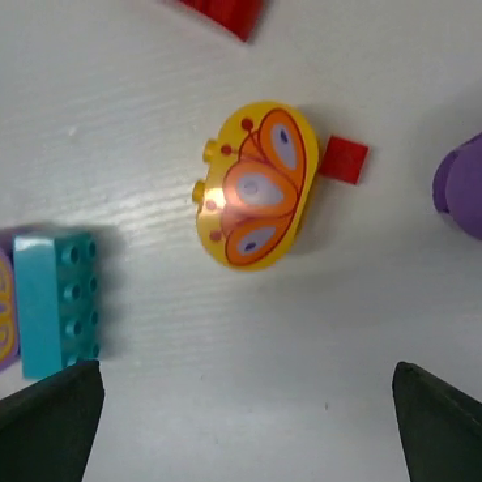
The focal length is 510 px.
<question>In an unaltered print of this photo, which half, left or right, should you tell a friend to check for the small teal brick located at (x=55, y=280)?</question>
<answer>left</answer>
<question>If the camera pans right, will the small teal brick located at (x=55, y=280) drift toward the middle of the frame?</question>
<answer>no</answer>
